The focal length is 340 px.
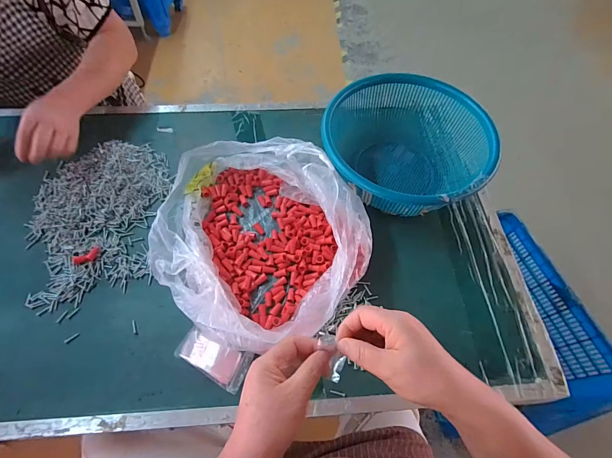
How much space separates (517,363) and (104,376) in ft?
1.938

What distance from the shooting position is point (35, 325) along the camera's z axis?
18.79 inches

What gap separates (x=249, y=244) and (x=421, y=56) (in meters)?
2.047

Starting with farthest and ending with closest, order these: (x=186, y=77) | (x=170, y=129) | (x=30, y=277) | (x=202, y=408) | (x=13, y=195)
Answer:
(x=186, y=77) → (x=170, y=129) → (x=13, y=195) → (x=30, y=277) → (x=202, y=408)

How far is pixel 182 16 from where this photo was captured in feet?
7.291

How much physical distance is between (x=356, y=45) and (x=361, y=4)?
43.8 centimetres

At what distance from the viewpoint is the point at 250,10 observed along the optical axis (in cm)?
228.9

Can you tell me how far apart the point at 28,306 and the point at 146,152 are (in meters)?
0.329

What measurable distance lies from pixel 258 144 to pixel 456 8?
2.105 m

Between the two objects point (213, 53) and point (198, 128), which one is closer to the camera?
point (198, 128)

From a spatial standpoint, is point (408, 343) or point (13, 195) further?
point (13, 195)

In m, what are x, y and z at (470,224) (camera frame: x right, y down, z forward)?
(0.292, -0.007, 0.612)

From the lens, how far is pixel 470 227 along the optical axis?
609mm

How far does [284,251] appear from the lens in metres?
0.556

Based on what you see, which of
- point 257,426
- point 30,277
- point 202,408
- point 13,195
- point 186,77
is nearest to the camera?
point 257,426

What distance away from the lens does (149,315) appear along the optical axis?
0.496 m

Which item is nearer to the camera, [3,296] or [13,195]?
[3,296]

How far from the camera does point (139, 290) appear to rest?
51.2cm

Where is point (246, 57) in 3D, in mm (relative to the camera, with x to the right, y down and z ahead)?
(-358, -1017, 2006)

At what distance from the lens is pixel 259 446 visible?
0.901 feet

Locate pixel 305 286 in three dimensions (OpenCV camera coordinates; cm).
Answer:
(-0.2, 9.1, 52.7)

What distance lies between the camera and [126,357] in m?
0.468

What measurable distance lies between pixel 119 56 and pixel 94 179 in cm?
26.9
